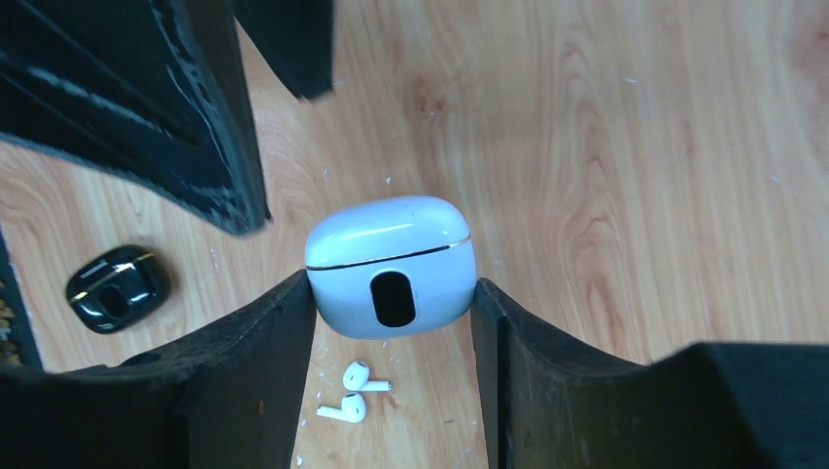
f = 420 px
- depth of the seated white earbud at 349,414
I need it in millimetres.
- 268 millimetres from the camera.
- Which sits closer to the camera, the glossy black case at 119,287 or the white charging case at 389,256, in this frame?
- I'd say the white charging case.
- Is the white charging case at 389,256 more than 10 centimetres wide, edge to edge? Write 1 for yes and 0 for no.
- 0
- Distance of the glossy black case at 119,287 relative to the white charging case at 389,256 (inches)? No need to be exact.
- About 8 inches.
